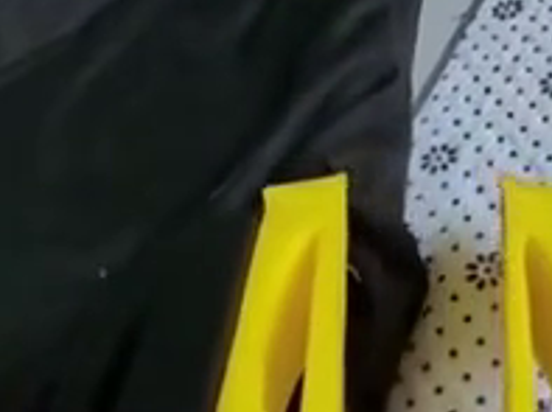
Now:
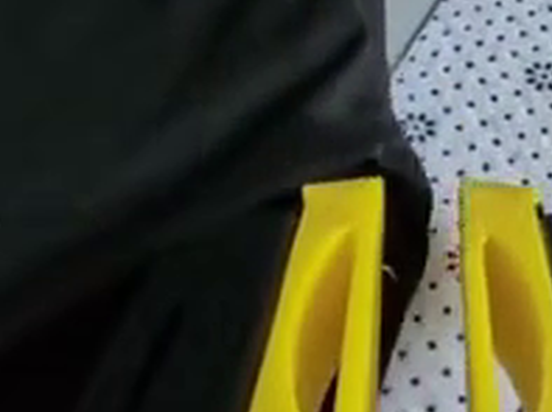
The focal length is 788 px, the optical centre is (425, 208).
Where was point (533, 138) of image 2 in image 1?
[548, 142]
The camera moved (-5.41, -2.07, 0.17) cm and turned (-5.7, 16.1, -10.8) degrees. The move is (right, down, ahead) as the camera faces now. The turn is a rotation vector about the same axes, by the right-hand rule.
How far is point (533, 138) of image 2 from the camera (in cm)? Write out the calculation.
Same point in image 1: (548, 142)
Lens distortion: small
Corrected for the turn = (548, 142) rotated by (5.7, -16.1, 10.8) degrees = (344, 66)
Shift in x = 344 - 533 = -189 px
Pixels from centre = 344 - 425 = -81 px
Depth = (focal length × move right - pixels from centre × move ahead) / shift = (788 × (-5.41) - (-81) × 0.17) / (-189) = (-4263.08 - (-13.77)) / (-189) = -4249.31 / (-189) = 22.5 cm
